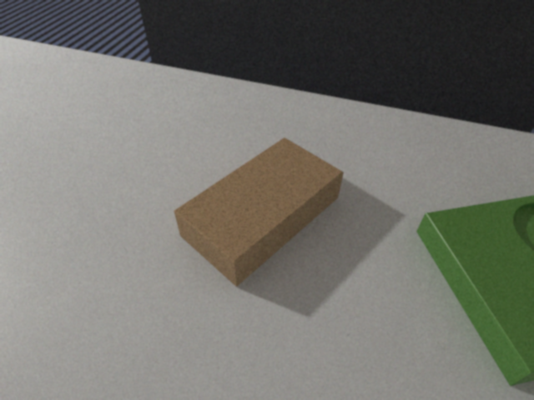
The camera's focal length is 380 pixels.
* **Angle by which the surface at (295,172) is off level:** 0 deg
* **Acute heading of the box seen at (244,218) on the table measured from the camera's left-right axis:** 46 deg
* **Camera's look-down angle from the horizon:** 47 deg
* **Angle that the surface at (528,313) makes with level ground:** 0 deg
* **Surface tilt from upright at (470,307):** 0 deg
